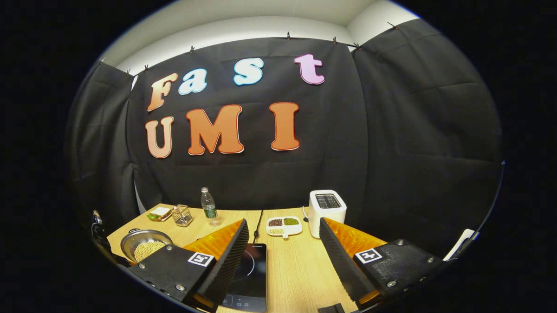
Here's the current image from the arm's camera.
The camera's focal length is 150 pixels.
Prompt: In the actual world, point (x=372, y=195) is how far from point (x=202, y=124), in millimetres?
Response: Roughly 1141 mm in a straight line.

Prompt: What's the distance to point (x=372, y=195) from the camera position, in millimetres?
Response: It's 778 mm away.

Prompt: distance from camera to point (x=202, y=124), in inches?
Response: Point (x=202, y=124) sits about 30.0 in away.

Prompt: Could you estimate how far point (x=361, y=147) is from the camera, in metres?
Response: I'd estimate 0.801 m.

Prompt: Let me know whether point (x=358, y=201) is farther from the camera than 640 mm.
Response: yep

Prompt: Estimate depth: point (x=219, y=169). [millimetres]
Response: Roughly 791 mm from the viewpoint.

